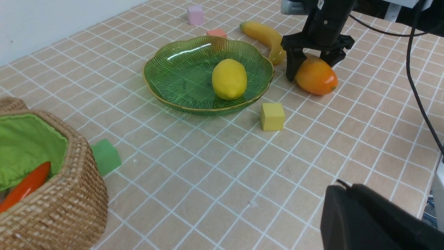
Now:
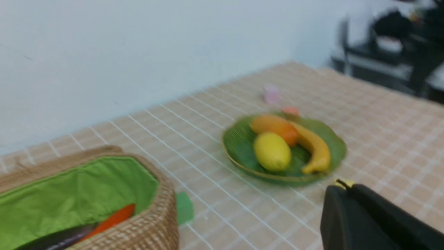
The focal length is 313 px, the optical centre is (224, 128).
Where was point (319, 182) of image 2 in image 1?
[248, 107]
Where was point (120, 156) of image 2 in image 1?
[19, 115]
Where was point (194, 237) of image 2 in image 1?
[123, 183]
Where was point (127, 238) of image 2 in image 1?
[40, 210]
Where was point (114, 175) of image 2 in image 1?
[16, 135]
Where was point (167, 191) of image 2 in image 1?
[80, 149]
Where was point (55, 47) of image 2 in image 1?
out of view
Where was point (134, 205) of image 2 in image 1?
[49, 163]
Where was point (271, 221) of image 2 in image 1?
[203, 154]
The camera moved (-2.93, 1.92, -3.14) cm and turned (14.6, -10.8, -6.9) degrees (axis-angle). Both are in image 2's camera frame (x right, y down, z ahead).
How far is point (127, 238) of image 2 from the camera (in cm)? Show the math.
In image 1: (40, 210)
Lens distortion: small
Without the rotation = (40, 210) rotated by (-14.6, 10.8, 6.9) degrees = (87, 270)
Shift in x = 87 - 127 = -40 px
Pixels from centre = 87 - 224 = -137 px
Depth = (focal length * move right - pixels from centre * move ahead) / shift = (313 * (-2.93) - (-137) * (-3.14)) / (-40) = (-917.09 - 430.18) / (-40) = -1347.27 / (-40) = 33.7 cm
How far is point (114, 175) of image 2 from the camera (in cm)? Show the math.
In image 1: (16, 135)
Lens distortion: small
Without the rotation = (16, 135) rotated by (-14.6, 10.8, 6.9) degrees = (84, 192)
Shift in x = 84 - 114 = -30 px
Pixels from centre = 84 - 224 = -140 px
Depth = (focal length * move right - pixels from centre * move ahead) / shift = (313 * (-2.93) - (-140) * (-3.14)) / (-30) = (-917.09 - 439.6) / (-30) = -1356.69 / (-30) = 45.2 cm
